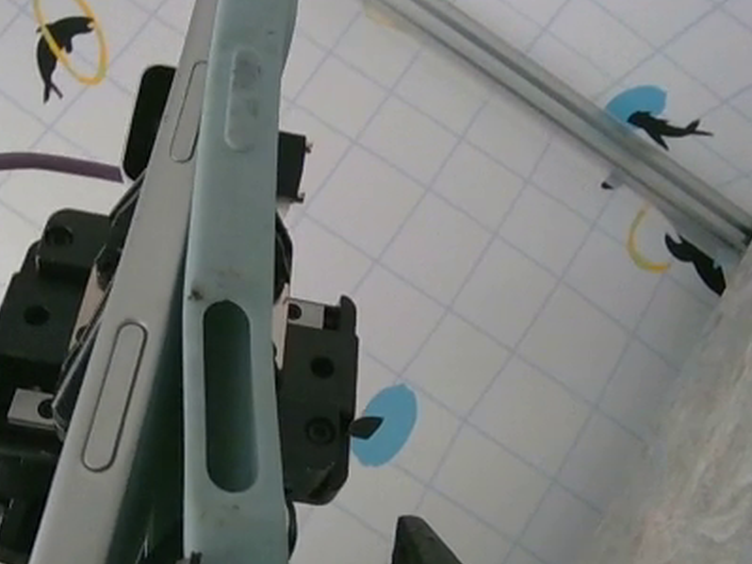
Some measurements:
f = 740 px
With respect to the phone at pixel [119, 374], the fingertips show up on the right side of the frame.
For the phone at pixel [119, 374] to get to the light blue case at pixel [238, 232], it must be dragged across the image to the right.
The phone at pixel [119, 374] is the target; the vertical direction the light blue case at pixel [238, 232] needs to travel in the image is down.
